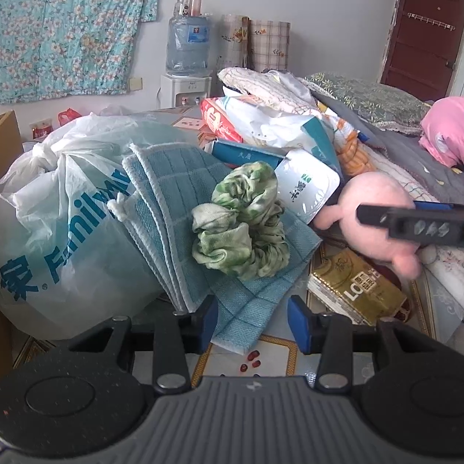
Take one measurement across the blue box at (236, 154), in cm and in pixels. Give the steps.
Physical span: about 7.2 cm
Edge pixels: (211, 150), (281, 162)
Span in pixels = sqrt((281 - 211)^2 + (162 - 150)^2) = 71 px
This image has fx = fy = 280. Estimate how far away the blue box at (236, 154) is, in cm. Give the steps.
Distance from the camera = focal length * physical span / span in pixels = 280 * 7.2 / 71 = 28.4 cm
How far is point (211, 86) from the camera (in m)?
1.52
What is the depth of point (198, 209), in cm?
18.2
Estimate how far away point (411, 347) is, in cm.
7.6
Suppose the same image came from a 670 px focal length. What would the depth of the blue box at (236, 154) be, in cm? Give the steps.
Distance from the camera = focal length * physical span / span in pixels = 670 * 7.2 / 71 = 67.9 cm
